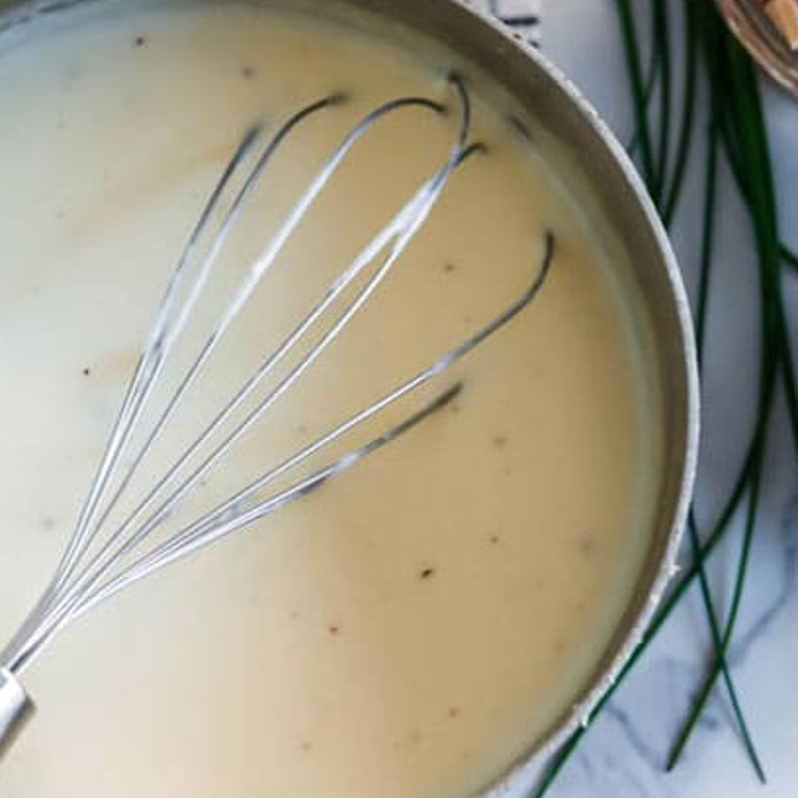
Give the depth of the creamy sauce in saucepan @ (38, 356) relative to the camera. 66.1 cm
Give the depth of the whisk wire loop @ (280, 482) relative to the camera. 66.2 cm
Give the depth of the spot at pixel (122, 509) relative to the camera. 66.0 cm
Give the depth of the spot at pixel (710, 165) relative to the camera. 72.3 cm
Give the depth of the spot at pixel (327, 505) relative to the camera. 66.3 cm
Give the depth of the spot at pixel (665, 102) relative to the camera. 72.1 cm
